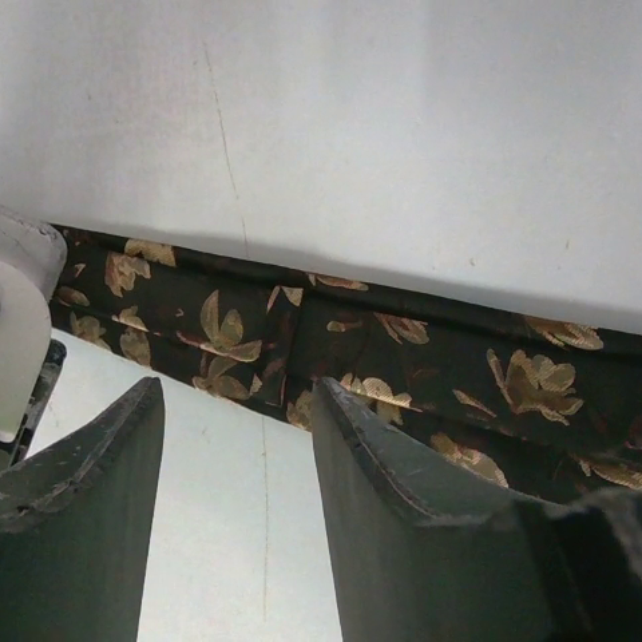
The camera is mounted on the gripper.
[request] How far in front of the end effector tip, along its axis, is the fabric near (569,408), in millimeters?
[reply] 16
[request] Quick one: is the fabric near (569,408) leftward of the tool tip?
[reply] no
